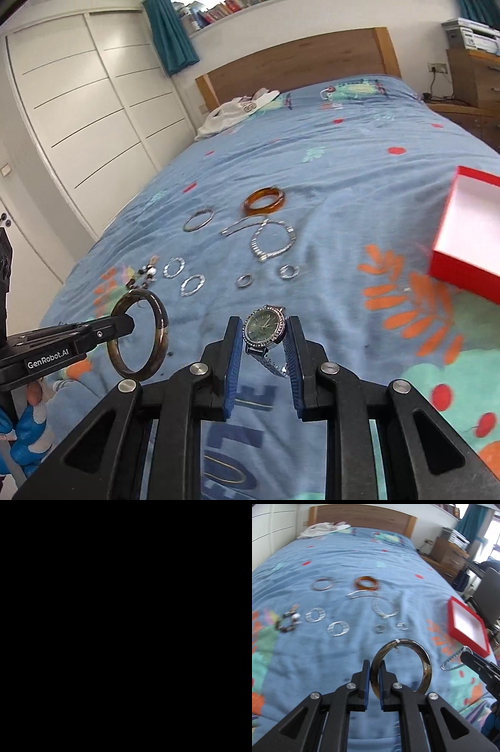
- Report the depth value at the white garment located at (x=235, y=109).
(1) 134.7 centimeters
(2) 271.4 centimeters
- 1
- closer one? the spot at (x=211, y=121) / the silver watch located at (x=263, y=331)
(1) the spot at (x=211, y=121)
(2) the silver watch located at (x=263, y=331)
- 2
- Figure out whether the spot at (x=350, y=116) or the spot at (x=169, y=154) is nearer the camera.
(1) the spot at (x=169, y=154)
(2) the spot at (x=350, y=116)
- 2
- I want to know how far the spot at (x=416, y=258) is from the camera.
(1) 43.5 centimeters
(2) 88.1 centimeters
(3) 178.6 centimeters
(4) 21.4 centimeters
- 4
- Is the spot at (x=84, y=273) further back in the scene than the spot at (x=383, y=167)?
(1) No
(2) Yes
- 2
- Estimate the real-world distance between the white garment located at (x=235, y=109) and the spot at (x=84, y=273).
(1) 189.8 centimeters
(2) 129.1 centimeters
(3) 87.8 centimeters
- 2
